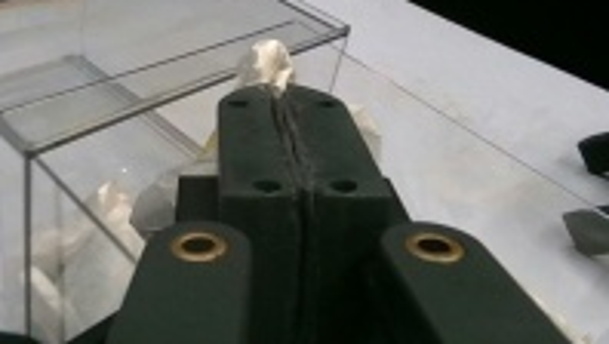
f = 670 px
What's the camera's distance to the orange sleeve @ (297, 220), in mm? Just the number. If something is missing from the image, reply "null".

null

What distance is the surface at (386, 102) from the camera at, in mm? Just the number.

274

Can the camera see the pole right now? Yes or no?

no

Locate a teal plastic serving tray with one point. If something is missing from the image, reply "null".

null

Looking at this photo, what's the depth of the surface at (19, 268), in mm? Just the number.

205

